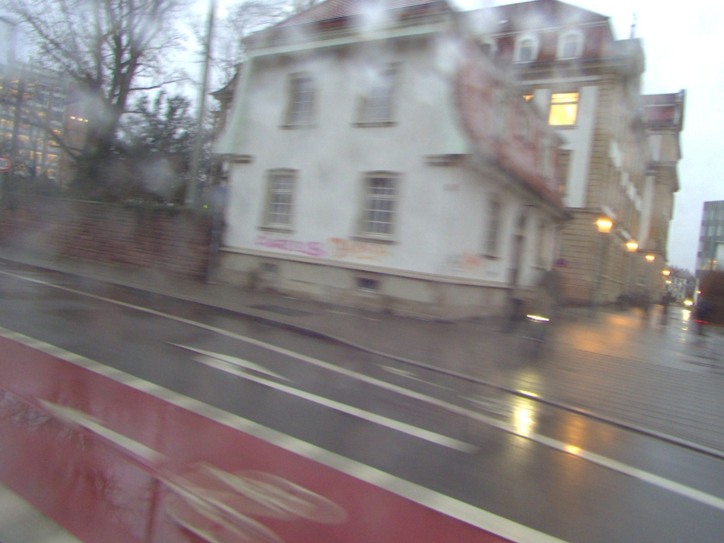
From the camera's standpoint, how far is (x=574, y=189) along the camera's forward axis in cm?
3147

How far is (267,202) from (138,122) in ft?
40.7

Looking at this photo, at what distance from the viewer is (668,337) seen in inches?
701

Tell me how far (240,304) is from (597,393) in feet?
28.7

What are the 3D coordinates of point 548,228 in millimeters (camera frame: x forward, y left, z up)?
(20752, -7962, 1784)

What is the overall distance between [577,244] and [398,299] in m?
21.6

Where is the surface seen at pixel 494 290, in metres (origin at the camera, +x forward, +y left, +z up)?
(16.00, -4.32, -0.59)

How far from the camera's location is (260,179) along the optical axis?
17.3 meters

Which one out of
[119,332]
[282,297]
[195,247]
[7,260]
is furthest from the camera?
[7,260]

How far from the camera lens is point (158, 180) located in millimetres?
21767

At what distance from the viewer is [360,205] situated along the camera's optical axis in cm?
1487

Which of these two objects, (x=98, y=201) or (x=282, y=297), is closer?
(x=282, y=297)

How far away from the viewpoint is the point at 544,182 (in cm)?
1985

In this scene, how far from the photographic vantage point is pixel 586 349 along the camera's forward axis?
36.6ft

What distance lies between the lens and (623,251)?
43.9 m

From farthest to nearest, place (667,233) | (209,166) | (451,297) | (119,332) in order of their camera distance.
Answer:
(667,233) → (209,166) → (451,297) → (119,332)

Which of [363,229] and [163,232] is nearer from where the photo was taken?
[363,229]

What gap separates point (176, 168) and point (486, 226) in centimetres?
1647

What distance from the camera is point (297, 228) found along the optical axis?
16.2m

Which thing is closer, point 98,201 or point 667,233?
point 98,201

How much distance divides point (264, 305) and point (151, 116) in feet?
58.3

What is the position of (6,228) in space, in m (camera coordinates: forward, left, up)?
(25.50, 16.78, 1.98)

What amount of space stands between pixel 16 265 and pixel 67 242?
461 cm
